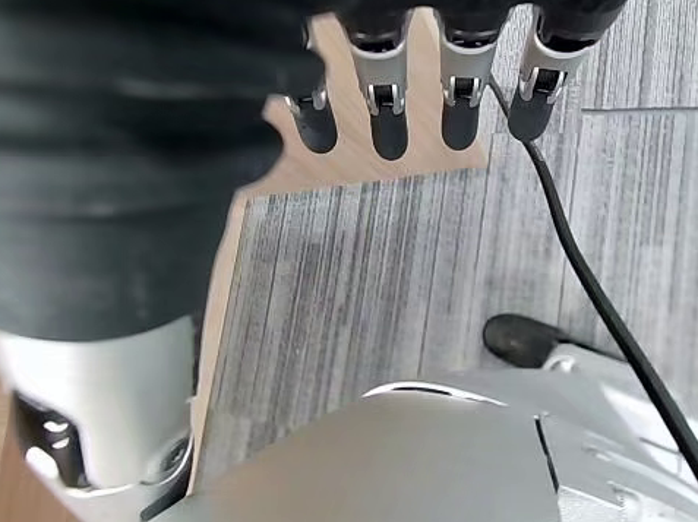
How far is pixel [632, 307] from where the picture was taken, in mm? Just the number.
561
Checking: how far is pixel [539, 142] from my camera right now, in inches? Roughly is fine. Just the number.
25
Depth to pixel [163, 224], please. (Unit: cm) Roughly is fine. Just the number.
6
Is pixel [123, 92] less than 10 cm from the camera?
yep
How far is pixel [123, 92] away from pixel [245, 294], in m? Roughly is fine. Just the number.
0.76
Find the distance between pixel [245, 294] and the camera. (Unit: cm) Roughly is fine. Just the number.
78
